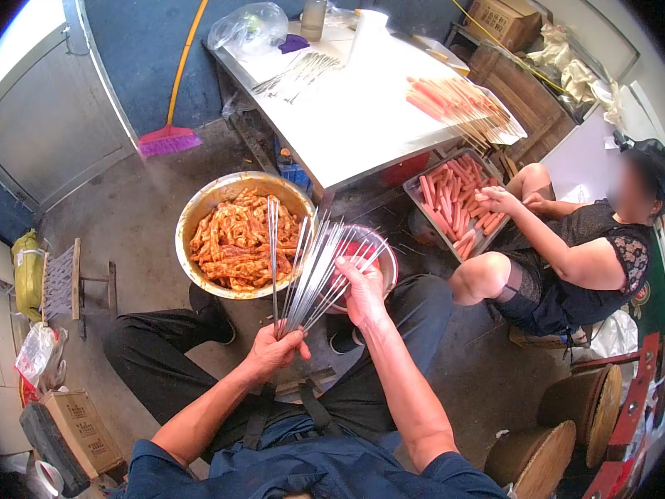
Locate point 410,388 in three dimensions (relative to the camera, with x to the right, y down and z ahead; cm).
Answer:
(12.3, 21.4, 34.1)

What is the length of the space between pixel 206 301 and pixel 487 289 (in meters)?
0.811

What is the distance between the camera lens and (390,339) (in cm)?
37.7

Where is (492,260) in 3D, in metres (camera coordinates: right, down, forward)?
(0.370, 0.024, 0.508)

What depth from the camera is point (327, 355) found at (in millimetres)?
789

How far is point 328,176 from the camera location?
446mm

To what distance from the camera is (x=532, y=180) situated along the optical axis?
29.29 inches

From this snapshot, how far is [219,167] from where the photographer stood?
0.963m

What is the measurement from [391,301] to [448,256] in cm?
63.5

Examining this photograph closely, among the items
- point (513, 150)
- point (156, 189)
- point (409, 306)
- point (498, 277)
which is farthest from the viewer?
point (513, 150)

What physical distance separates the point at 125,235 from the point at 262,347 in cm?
84.0

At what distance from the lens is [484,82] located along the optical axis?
41.22 inches

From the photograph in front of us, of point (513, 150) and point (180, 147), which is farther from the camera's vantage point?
point (513, 150)

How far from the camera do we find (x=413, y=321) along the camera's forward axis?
0.411m

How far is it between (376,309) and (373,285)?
0.131 ft

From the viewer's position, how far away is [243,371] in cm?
35.2

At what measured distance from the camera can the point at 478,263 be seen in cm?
53.4

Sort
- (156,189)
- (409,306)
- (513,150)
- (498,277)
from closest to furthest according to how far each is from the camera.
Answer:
(409,306)
(498,277)
(156,189)
(513,150)

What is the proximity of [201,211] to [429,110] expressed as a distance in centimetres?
62.8

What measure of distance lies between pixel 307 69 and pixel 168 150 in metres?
0.745

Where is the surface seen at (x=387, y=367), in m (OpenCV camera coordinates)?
(0.088, 0.186, 0.366)
